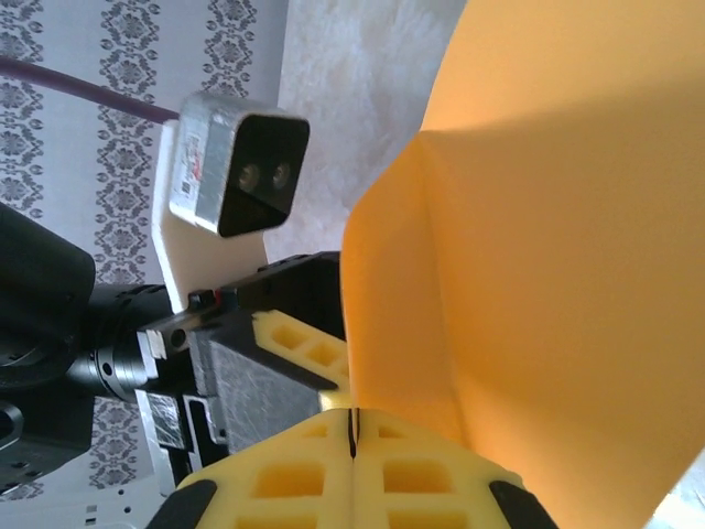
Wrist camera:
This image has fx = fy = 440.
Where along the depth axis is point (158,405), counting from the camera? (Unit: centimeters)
13.2 centimeters
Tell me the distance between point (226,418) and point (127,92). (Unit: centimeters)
63.6 centimeters
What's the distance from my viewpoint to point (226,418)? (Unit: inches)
4.6 inches
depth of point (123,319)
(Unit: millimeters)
181 millimeters
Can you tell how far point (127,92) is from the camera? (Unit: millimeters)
606 millimeters
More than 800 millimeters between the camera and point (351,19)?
No
